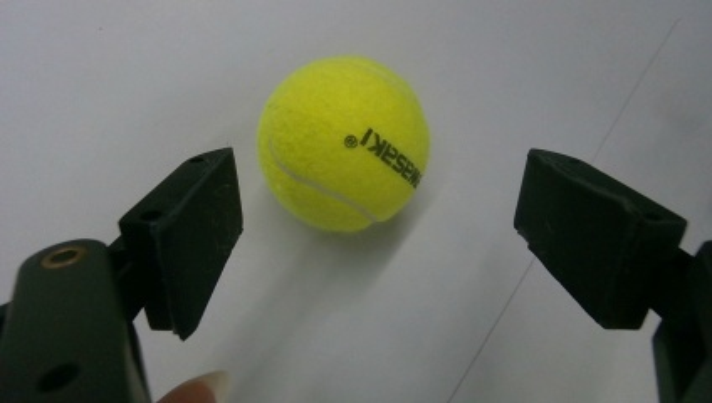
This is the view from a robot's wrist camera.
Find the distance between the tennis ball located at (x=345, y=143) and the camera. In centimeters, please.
12 centimeters

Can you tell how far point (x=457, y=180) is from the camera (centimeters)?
18 centimeters

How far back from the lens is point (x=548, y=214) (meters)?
0.09 meters

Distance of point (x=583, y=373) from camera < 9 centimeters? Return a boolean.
false

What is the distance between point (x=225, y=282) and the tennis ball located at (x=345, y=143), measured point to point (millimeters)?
79 millimeters

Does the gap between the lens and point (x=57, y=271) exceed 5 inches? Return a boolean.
false

